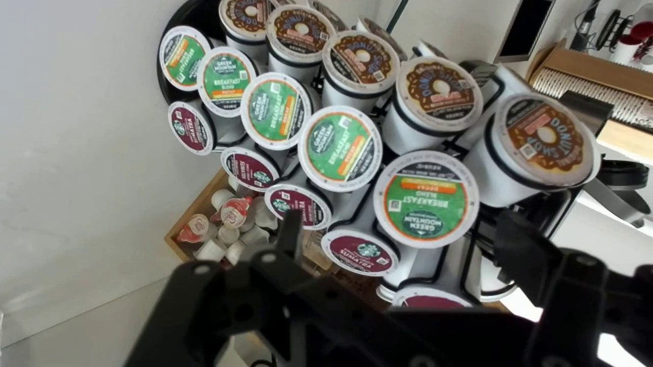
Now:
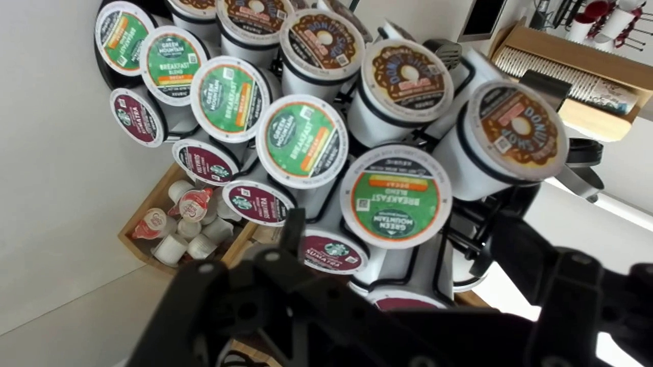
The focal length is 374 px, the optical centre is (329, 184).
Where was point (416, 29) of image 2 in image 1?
[452, 51]
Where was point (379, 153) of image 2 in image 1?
[410, 157]
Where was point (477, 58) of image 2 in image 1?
[507, 74]
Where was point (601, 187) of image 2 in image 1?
[647, 212]
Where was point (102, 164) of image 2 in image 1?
[155, 171]
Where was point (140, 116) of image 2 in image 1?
[193, 126]
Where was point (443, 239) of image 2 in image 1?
[471, 244]
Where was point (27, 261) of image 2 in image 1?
[86, 256]
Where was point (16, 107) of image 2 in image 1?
[89, 118]
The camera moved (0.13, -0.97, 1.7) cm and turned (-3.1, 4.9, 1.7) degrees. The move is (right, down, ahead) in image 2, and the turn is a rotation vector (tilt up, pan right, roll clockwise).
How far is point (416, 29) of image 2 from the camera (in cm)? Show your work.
Same point in image 1: (452, 51)
Lens distortion: small
With the camera's turn undone = (452, 51) rotated by (3.1, -4.9, -1.7) degrees = (415, 28)
Parallax in x = 415 - 416 = -1 px, too small to triangulate
Depth ≈ 72.6 cm
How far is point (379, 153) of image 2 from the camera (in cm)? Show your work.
Same point in image 1: (410, 157)
Lens distortion: small
With the camera's turn undone = (410, 157) rotated by (3.1, -4.9, -1.7) degrees = (376, 135)
Parallax in y = 135 - 153 = -18 px
Pixels from centre = 135 - 184 = -49 px
Depth = (focal length * move down - pixels from centre * move ahead) / parallax = (374 * (-0.97) - (-49) * 1.7) / (-18) = (-362.78 - (-83.3)) / (-18) = -279.48 / (-18) = 15.5 cm
